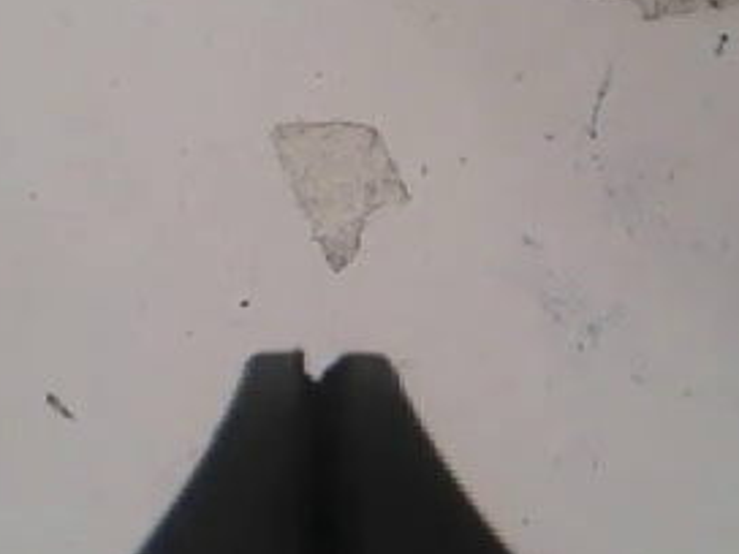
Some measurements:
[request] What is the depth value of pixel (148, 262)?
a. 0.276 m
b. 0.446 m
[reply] a
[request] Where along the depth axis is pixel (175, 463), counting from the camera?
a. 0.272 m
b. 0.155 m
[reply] a
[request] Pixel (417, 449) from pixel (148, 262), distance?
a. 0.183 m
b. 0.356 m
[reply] a
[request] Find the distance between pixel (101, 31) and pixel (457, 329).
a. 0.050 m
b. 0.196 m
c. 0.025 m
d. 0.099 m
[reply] d
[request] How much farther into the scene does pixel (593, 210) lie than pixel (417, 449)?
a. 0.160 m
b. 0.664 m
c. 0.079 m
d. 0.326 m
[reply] a
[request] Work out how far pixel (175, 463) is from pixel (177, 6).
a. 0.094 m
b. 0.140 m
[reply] a
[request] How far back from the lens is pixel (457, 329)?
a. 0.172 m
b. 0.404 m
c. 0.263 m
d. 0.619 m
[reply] c
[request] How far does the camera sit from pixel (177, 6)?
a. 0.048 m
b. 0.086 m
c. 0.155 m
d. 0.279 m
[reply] d
